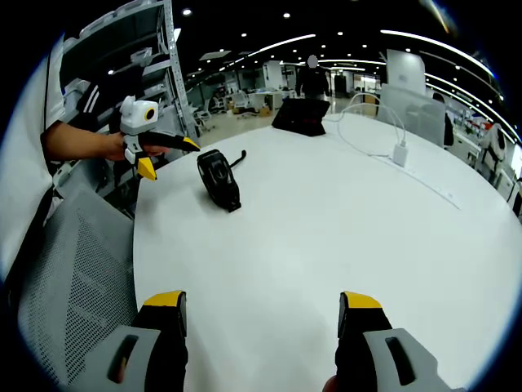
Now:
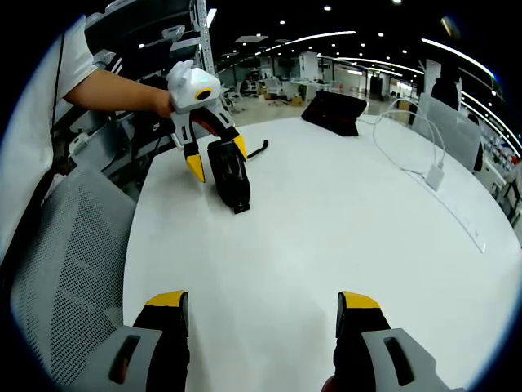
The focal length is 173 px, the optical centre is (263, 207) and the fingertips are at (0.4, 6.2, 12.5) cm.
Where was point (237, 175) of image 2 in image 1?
[227, 179]
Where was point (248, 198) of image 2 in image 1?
[238, 198]
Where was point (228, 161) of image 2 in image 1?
[218, 167]
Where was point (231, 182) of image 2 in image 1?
[221, 186]
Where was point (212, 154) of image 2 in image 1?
[203, 164]
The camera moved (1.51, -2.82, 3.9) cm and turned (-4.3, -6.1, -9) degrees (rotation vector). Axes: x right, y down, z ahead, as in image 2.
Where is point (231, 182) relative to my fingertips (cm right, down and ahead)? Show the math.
In image 1: (221, 186)
Lens distortion: small
With the camera's turn undone = (221, 186) rotated by (4.3, 6.1, 9) degrees = (244, 168)
Shift in y = 168 − 182 = -14 px
Pixels from centre = 168 − 207 = -39 px
Depth = (focal length × move down − pixels from centre × move ahead) / shift = (173 × (-2.82) − (-39) × 3.9) / (-14) = (-487.86 − (-152.1)) / (-14) = -335.76 / (-14) = 24.0 cm
Right of the camera ≈ -4.6 cm
Down from the camera ≈ -3.5 cm
Offset = (right, down, depth) − fingertips = (-4.6, -3.5, 24.0) − (0.4, 6.2, 12.5) = (-5.0, -9.7, 11.5) cm
Would the fingertips close on that exact spot? no
